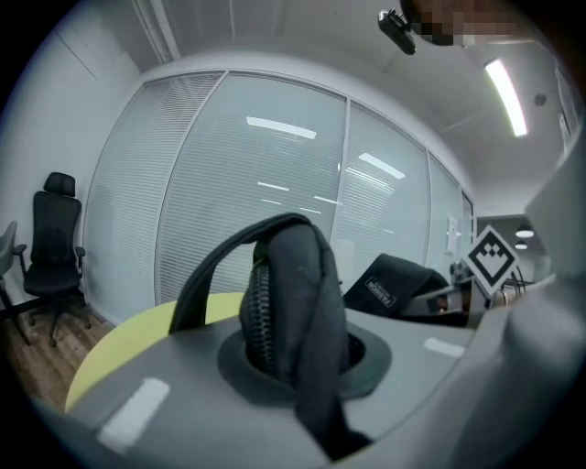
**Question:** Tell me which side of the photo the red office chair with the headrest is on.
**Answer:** The office chair with the headrest is black, not red, and it is on the left side.

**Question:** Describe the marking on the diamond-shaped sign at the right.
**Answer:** It has a black-and-white, blocky square pattern like a fiducial marker.

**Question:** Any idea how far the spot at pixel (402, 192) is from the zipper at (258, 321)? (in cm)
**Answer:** 140.4 centimeters

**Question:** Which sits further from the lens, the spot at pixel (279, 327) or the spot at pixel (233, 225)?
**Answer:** The spot at pixel (233, 225)

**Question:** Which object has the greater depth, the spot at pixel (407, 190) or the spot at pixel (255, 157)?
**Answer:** The spot at pixel (407, 190)

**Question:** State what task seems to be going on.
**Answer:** Handling a black zippered bag

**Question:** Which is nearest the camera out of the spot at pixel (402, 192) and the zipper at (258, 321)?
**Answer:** The zipper at (258, 321)

